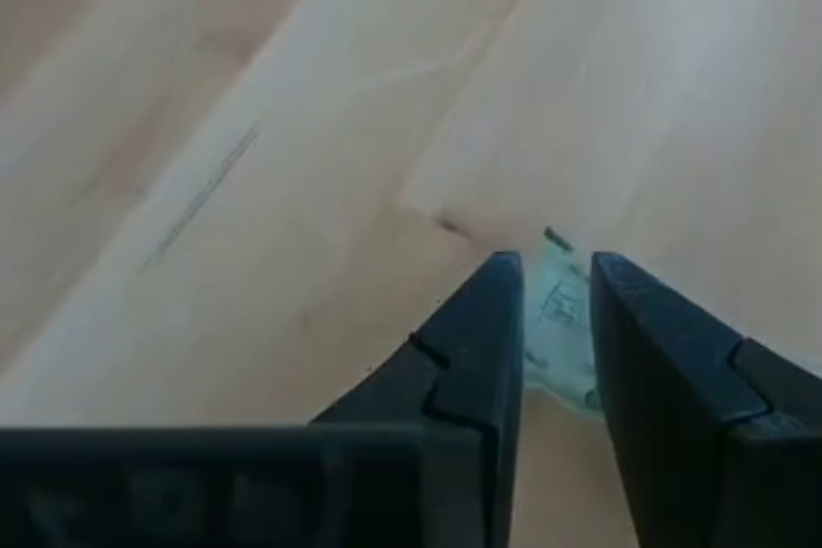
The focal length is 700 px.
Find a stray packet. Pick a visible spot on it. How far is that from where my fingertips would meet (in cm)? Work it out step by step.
Where the fingertips would meet: pixel (570, 292), depth ≈ 10.9 cm
Stray packet: pixel (558, 331), depth ≈ 12.0 cm
Ahead = object depth - fingertip depth = 12.0 - 10.9 = 1.1 cm
Right of the fingertips ≈ -0.1 cm
Down from the fingertips ≈ 0.9 cm
Distance = √(ahead² + right² + down²) = √(1.1² + (-0.1)² + 0.9²) = 1.4 cm
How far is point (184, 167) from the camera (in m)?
0.142
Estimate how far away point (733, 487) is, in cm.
6.0
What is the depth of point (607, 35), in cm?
15.2
